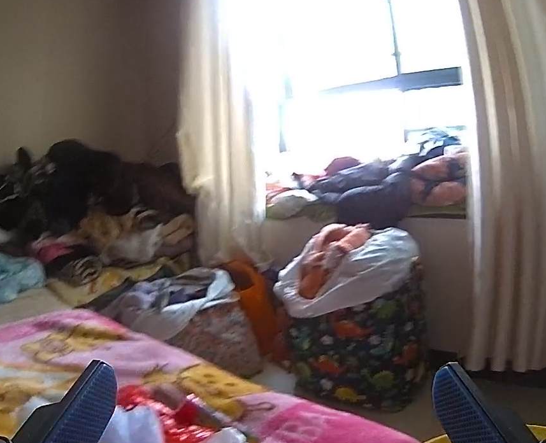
How far is point x=182, y=120 away from point x=535, y=263? (in feet)
6.2 ft

What's the distance from my viewpoint to point x=182, y=120? (in feet)
7.1 ft

Point x=260, y=115 — depth? (in feet)
6.4 ft

Order point x=535, y=263 and point x=416, y=79 by distance to the camera: which is closest?
point x=535, y=263

